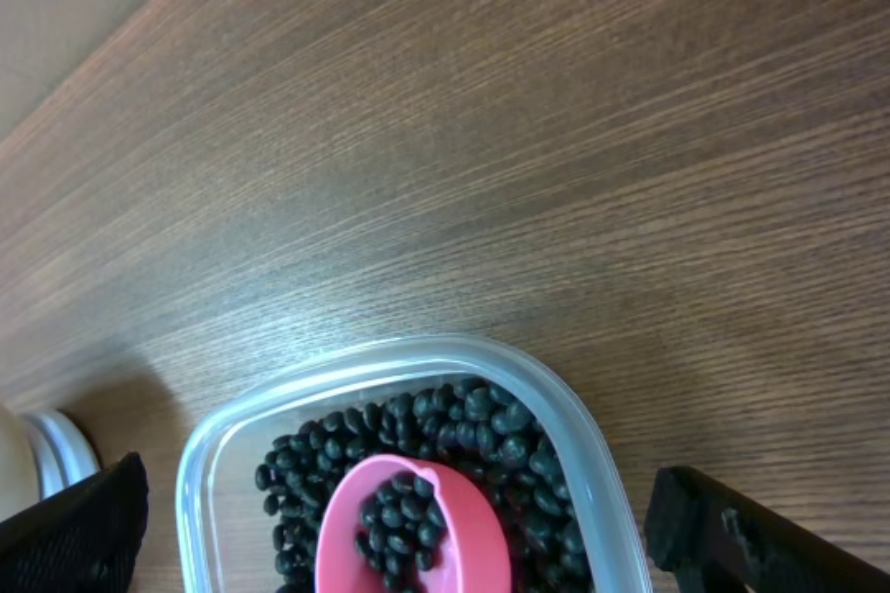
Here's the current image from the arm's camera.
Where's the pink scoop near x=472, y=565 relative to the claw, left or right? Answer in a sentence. The lateral correction needed for the pink scoop near x=472, y=565 is to the right.
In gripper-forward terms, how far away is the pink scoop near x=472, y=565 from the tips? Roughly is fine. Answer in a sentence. The along-axis distance from the fingertips to the pink scoop near x=472, y=565 works out to 4 centimetres.
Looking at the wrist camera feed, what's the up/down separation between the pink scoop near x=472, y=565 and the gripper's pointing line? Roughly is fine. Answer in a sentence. In the eye-in-hand camera, the up/down gap between the gripper's aim and the pink scoop near x=472, y=565 is 7 centimetres down.
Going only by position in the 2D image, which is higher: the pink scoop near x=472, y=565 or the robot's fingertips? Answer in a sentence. The robot's fingertips are higher in the 2D image.
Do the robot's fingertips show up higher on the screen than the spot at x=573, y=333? No.
